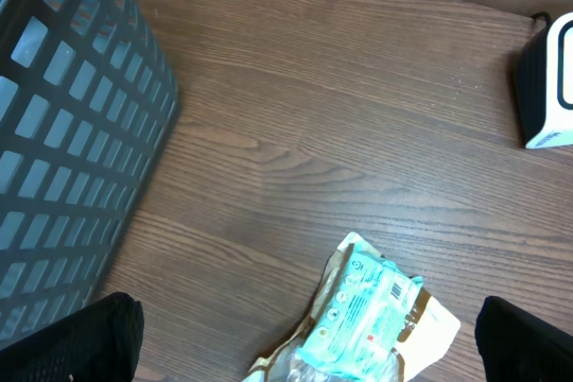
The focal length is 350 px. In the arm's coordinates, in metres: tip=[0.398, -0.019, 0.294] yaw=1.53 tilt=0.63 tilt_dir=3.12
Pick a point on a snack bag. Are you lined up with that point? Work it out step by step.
Snack bag: pixel (378, 329)
Going straight down, the gripper lands at: (305, 268)
Gap right in the image ≈ 0.071 m
Gap up in the image ≈ -0.056 m
Image right, in the arm's axes = (cos(yaw), sin(yaw)) = (cos(1.53), sin(1.53)) = (0.041, 0.999)
Image up, in the arm's axes = (-sin(yaw), cos(yaw)) = (-0.999, 0.041)
Move = gap right * image right + gap up * image up = 0.071 * (0.041, 0.999) + (-0.056) * (-0.999, 0.041) = (0.059, 0.069) m
New position = tip + move = (0.398, -0.019) + (0.059, 0.069) = (0.457, 0.050) m
Length of the move = sqrt(0.059^2 + 0.069^2) = 0.091 m
Lined up (within 0.02 m)? 0.091 >= 0.02, so no
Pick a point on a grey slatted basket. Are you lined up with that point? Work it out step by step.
Grey slatted basket: pixel (71, 106)
Going straight down, the gripper lands at: (305, 268)
Gap right in the image ≈ -0.159 m
Gap up in the image ≈ 0.114 m
Image right, in the arm's axes = (cos(yaw), sin(yaw)) = (cos(1.53), sin(1.53)) = (0.041, 0.999)
Image up, in the arm's axes = (-sin(yaw), cos(yaw)) = (-0.999, 0.041)
Move = gap right * image right + gap up * image up = -0.159 * (0.041, 0.999) + 0.114 * (-0.999, 0.041) = (-0.120, -0.154) m
New position = tip + move = (0.398, -0.019) + (-0.120, -0.154) = (0.278, -0.173) m
Length of the move = sqrt((-0.120)^2 + (-0.154)^2) = 0.195 m
Lined up (within 0.02 m)? 0.195 >= 0.02, so no
